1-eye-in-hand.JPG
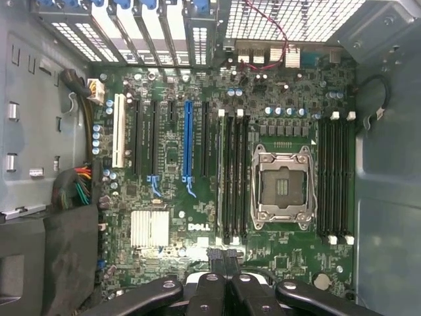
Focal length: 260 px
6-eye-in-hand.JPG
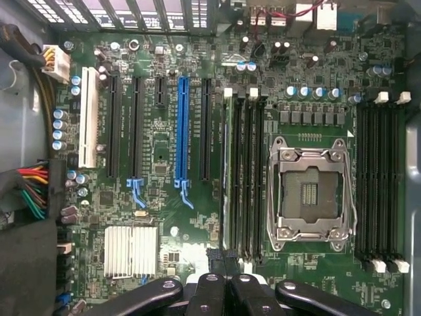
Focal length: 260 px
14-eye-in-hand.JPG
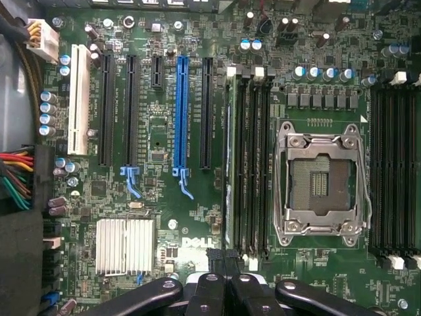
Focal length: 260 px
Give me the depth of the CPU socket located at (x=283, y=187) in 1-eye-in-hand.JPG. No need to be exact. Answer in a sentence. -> Seen from the camera, the CPU socket located at (x=283, y=187) in 1-eye-in-hand.JPG lies at a depth of 31 cm.
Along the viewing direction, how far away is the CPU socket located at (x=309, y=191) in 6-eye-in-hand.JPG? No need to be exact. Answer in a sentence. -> The distance between the lens and the CPU socket located at (x=309, y=191) in 6-eye-in-hand.JPG is 23 cm.
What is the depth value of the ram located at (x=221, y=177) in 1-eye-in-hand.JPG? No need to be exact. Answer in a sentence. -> Judging by eye, the ram located at (x=221, y=177) in 1-eye-in-hand.JPG is 31 cm from the camera.
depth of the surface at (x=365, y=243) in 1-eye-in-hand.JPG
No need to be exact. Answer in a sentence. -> In camera coordinates, the surface at (x=365, y=243) in 1-eye-in-hand.JPG has a depth of 30 cm.
